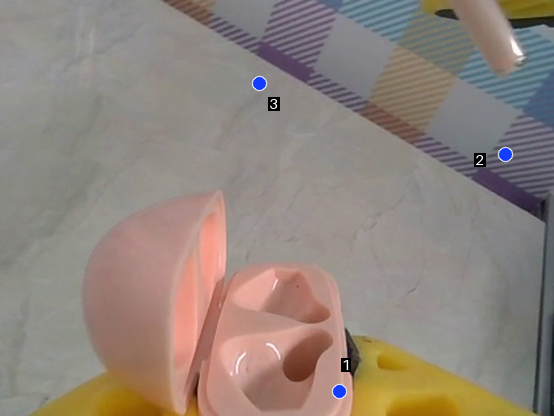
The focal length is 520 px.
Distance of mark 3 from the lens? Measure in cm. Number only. 61.6
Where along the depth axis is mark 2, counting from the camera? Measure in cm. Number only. 66.6
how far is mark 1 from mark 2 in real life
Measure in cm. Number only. 67.3
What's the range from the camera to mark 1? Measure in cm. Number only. 6.5
